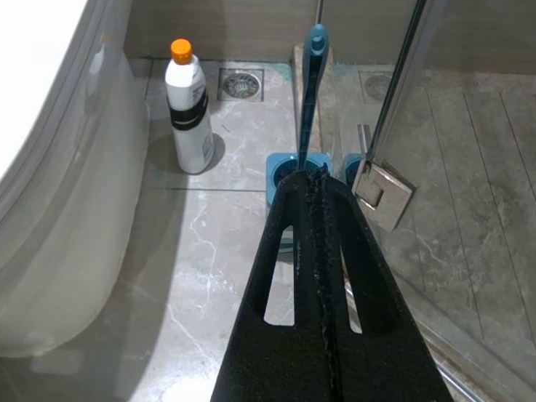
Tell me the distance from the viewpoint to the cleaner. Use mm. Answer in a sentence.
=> The cleaner is at a depth of 701 millimeters.
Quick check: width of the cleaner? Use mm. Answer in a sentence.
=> The real width of the cleaner is roughly 60 millimeters.
